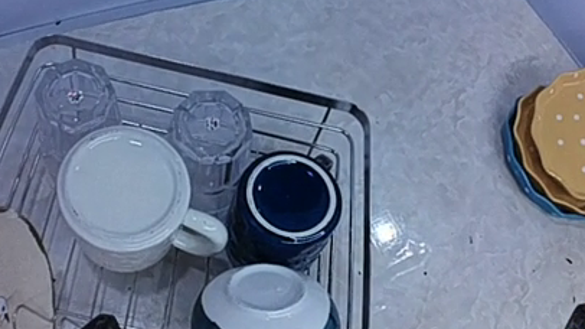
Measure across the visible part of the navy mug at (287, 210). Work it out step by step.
Physical size ~ 8.0 cm
Opposite edges: (234, 206), (338, 215)
Size in pixels = sqrt((338 - 234)**2 + (215 - 206)**2) = 104 px
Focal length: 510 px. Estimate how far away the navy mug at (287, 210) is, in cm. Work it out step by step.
Distance from the camera = focal length * physical size / size in pixels = 510 * 8.0 / 104 = 39.2 cm
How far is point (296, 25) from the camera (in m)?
0.64
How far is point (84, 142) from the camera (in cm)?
34.9
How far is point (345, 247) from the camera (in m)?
0.49
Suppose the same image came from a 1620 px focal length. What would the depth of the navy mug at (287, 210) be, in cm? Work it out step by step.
Distance from the camera = focal length * physical size / size in pixels = 1620 * 8.0 / 104 = 124.6 cm
